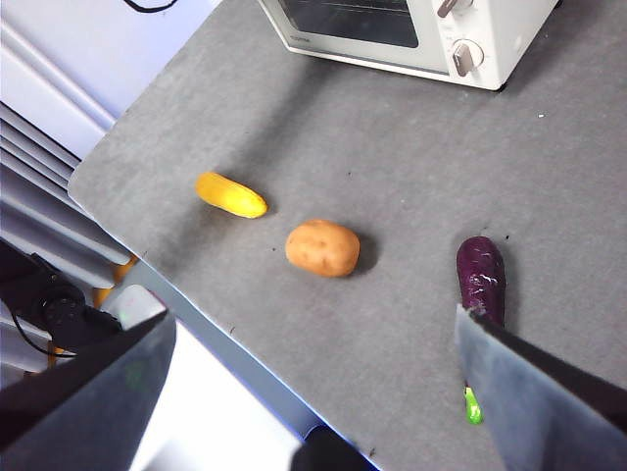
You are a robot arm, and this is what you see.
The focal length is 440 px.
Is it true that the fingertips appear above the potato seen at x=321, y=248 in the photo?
No.
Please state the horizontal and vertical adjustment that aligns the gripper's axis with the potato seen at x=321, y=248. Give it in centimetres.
You'd move 0.1 centimetres right and 11.4 centimetres down.
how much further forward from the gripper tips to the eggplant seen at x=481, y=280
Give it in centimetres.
Around 24.3 centimetres forward.
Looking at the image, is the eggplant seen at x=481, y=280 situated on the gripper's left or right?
Easy: right.
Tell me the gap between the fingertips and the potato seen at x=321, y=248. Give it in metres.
That's about 0.341 metres.
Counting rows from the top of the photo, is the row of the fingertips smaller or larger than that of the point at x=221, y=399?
The row number is smaller for the fingertips.
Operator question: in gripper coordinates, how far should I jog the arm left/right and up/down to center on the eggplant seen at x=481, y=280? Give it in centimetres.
Move 14.6 centimetres right and 11.1 centimetres down.
